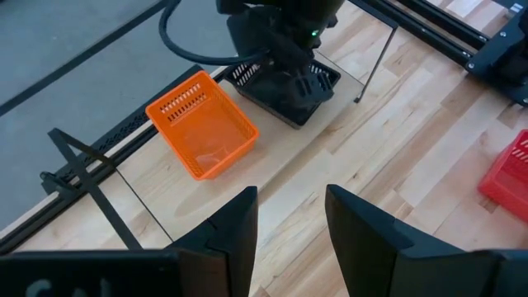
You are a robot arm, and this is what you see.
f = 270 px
To avoid the black basket near (244, 73), the gripper should sidestep right.
Vertical direction in the photo, the orange basket near (209, 133) to the black basket near (244, 73): up.
In image terms, to be aligned with the gripper, the orange basket near (209, 133) must travel to the right.
